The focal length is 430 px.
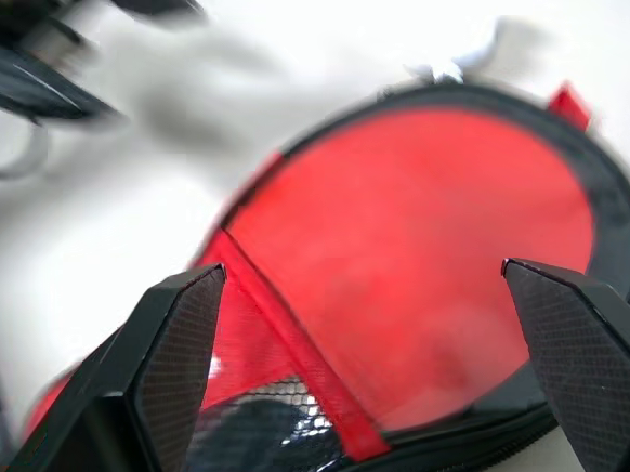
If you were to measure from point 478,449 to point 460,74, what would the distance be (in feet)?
0.644

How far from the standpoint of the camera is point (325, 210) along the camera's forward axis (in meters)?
0.207

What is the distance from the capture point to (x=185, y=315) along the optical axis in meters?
0.077

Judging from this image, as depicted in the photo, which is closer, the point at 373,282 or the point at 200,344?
the point at 200,344

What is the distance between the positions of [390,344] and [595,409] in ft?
0.322

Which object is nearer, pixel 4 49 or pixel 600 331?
pixel 600 331

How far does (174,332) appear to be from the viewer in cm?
7.1

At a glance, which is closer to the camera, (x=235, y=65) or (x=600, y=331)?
(x=600, y=331)

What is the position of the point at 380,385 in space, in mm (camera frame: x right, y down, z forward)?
(24, 56, 157)

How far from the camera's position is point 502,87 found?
0.232 meters

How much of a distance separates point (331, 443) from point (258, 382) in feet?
0.121

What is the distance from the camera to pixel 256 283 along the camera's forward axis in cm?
19.1

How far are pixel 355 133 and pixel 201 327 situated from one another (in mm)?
165

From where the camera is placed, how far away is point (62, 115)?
0.162m

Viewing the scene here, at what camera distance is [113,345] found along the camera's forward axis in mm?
65

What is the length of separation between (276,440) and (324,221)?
9.6 centimetres

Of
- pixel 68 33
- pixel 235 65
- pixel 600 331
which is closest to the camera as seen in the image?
pixel 600 331

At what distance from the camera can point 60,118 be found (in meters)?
0.163

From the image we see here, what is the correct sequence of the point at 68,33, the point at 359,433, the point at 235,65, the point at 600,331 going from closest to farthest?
the point at 600,331
the point at 359,433
the point at 68,33
the point at 235,65

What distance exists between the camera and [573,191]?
17.8 centimetres

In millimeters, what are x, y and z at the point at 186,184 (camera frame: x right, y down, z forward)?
(-77, -31, 259)

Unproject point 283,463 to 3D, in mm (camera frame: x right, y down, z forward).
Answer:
(-11, 82, 151)
